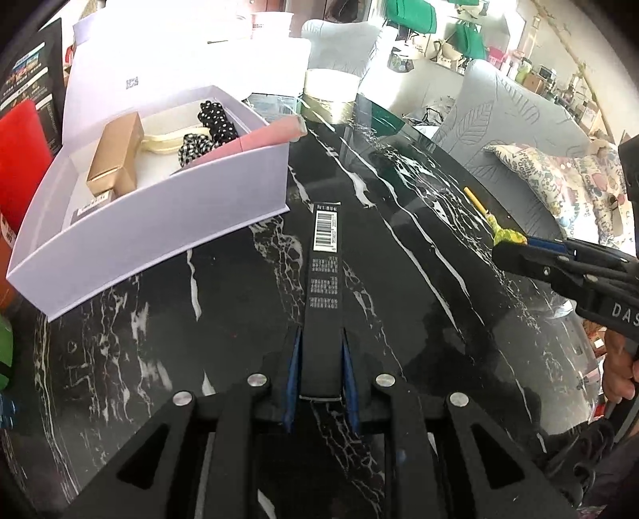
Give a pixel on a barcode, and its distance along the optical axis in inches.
column 325, row 231, 5.8 in
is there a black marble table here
yep
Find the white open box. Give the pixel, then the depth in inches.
column 159, row 215, 4.7 in
